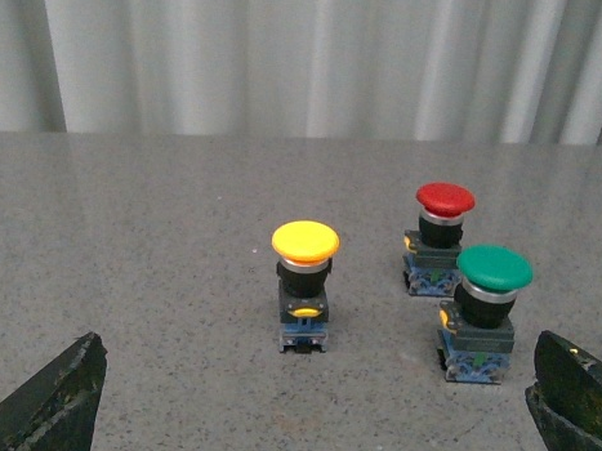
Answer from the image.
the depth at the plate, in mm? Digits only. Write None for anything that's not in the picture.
None

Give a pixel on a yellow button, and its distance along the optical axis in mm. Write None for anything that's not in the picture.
(304, 284), 292 mm

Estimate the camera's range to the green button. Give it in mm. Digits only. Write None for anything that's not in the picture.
275

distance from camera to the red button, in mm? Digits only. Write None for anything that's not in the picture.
357

